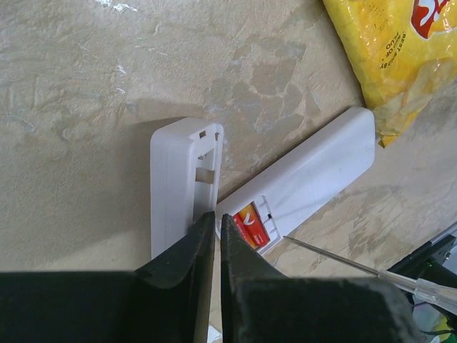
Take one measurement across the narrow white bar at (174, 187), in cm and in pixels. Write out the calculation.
True span ≈ 3.4 cm
Endpoints: (150, 187), (218, 187)
Span in the image = 218 − 150 = 68 px
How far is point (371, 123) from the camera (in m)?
0.193
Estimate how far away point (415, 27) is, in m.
0.169
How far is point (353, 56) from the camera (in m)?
0.163
